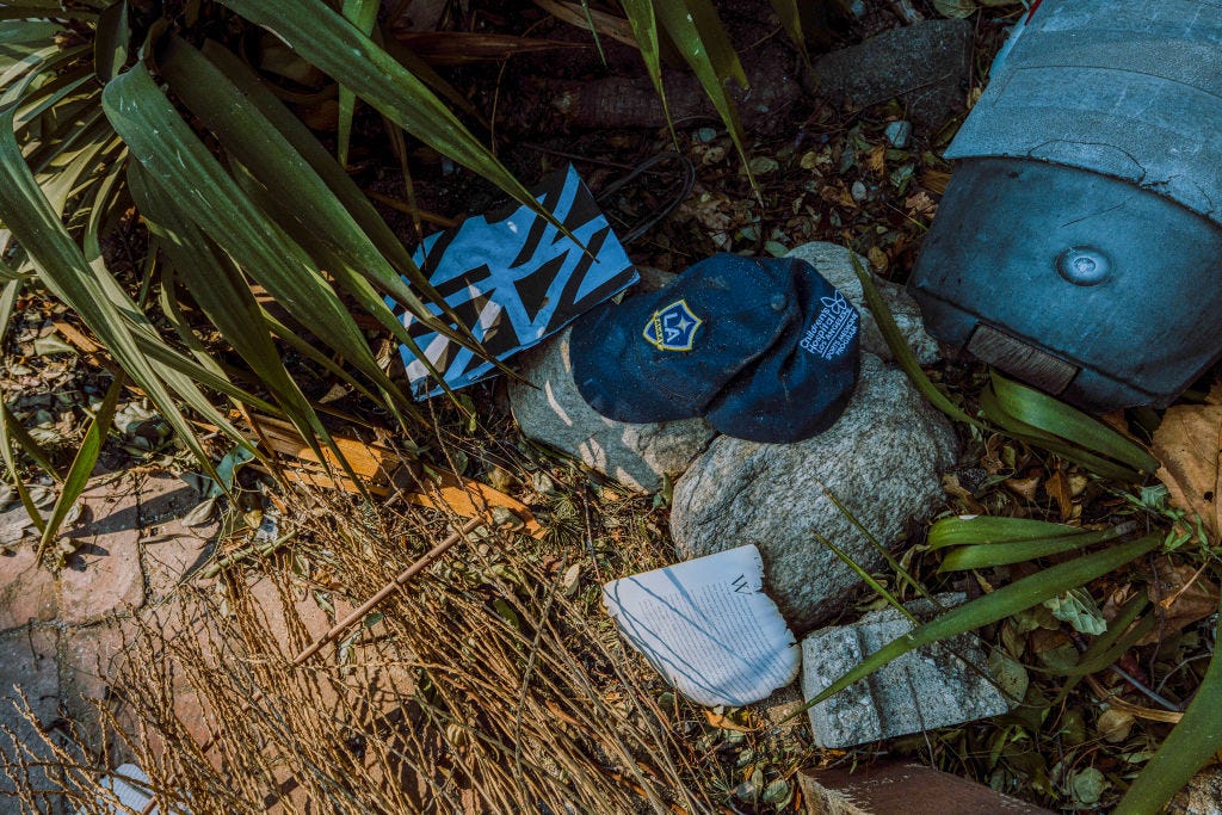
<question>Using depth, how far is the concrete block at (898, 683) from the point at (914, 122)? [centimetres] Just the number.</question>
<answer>54.0</answer>
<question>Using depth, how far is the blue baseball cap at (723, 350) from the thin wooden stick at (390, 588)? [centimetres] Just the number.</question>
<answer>38.4</answer>
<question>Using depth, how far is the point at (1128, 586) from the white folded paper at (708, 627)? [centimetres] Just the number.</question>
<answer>35.2</answer>
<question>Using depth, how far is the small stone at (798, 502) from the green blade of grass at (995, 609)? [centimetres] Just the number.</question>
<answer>18.3</answer>
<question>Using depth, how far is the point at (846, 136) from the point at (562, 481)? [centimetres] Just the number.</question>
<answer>45.2</answer>
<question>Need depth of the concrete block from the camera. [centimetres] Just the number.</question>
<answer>76.3</answer>
